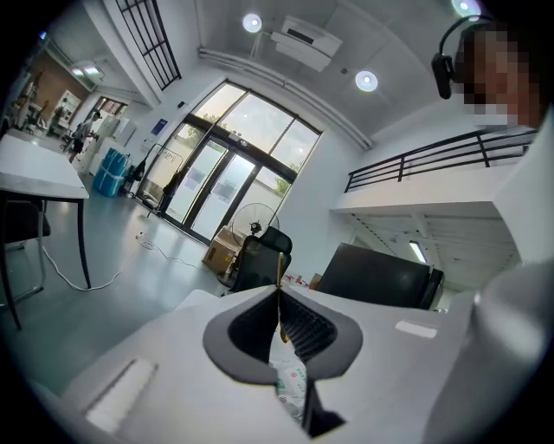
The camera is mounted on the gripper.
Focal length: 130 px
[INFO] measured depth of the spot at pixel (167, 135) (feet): 7.9
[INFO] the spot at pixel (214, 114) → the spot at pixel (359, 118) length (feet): 14.4
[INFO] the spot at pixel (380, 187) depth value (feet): 6.7
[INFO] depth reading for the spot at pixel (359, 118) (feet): 10.0
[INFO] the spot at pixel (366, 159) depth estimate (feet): 10.4
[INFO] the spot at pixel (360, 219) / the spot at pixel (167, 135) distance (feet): 18.8
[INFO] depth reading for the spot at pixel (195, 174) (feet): 9.3
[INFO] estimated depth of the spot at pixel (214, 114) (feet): 9.3
